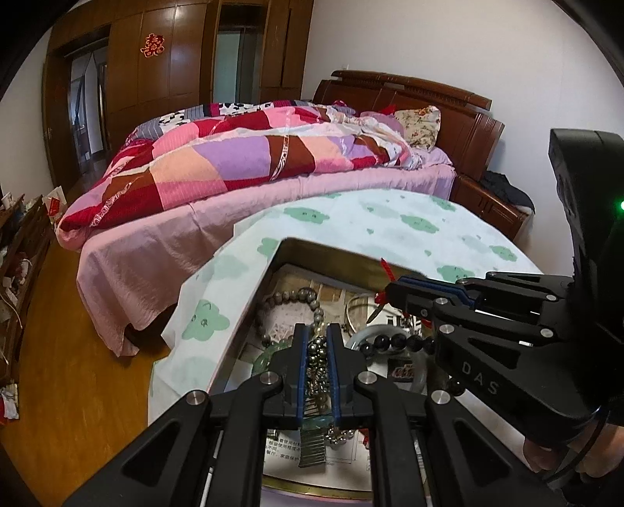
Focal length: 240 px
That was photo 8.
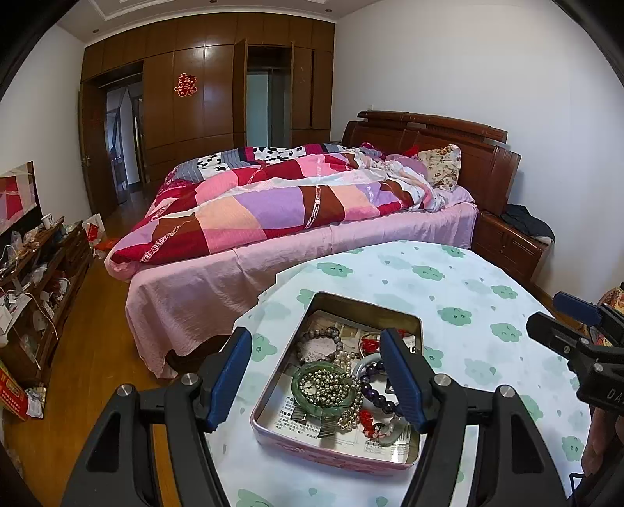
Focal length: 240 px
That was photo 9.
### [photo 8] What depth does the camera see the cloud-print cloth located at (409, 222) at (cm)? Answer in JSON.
{"result_cm": 36.5}

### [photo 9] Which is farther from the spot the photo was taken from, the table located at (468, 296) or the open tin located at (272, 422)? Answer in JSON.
{"result": "table"}

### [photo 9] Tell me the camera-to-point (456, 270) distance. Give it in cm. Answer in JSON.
{"result_cm": 44.5}

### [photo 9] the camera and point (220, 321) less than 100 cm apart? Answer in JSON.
{"result": true}

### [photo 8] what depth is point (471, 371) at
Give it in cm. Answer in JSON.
{"result_cm": 6.9}

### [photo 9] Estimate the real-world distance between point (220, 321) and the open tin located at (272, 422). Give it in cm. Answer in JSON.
{"result_cm": 67.2}

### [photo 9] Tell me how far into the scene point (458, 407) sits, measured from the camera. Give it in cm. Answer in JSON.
{"result_cm": 5.6}

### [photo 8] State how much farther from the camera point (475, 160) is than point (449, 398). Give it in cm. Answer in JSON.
{"result_cm": 112.1}

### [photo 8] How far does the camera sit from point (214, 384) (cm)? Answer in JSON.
{"result_cm": 12.3}

